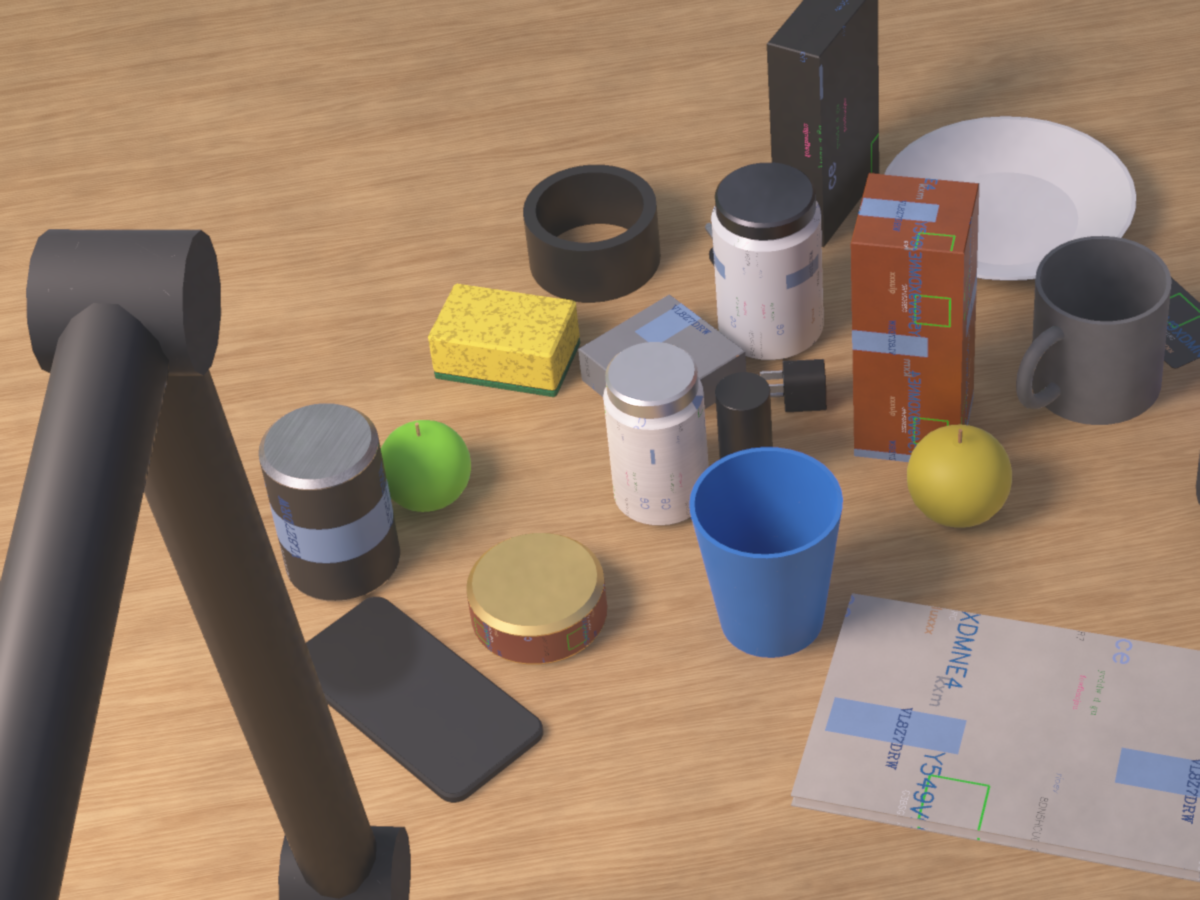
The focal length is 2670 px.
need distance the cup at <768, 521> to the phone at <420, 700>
0.24 meters

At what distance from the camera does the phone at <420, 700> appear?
1.61 meters

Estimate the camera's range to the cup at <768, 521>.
1.63 meters

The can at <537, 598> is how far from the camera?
1.62 meters

